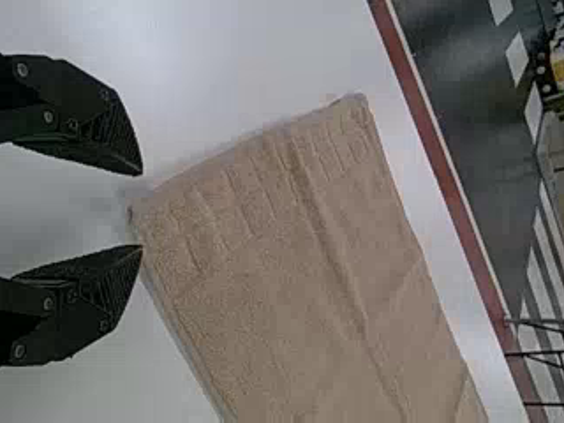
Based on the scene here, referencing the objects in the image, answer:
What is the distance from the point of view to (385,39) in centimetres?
256.2

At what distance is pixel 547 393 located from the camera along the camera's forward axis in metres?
3.838

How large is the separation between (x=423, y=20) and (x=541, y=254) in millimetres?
3426

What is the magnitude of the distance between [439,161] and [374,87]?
2.627 m

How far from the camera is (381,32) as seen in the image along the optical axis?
2.537m

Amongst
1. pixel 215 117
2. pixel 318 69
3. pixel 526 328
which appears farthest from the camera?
pixel 526 328

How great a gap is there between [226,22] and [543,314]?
5.229 m

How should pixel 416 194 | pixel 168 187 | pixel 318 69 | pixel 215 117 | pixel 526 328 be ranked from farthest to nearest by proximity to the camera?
1. pixel 526 328
2. pixel 416 194
3. pixel 318 69
4. pixel 215 117
5. pixel 168 187

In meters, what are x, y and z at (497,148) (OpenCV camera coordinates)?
(2.422, -0.703, 4.314)

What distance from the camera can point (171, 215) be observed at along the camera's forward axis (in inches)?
9.93

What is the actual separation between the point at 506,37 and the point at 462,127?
369.4cm

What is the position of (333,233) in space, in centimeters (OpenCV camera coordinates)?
(4.9, 2.1, 36.8)

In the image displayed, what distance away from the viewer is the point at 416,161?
554mm

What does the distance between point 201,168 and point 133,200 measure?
0.056 meters

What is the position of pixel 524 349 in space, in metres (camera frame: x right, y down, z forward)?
(2.259, 1.293, 3.586)

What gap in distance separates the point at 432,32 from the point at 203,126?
12.103 feet

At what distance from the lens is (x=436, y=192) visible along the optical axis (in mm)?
582

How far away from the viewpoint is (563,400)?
4.170 meters

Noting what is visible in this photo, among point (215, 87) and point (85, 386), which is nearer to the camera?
point (85, 386)

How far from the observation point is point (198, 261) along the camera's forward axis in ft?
0.858

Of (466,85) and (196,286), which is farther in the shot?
(466,85)

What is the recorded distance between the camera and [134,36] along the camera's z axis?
267mm
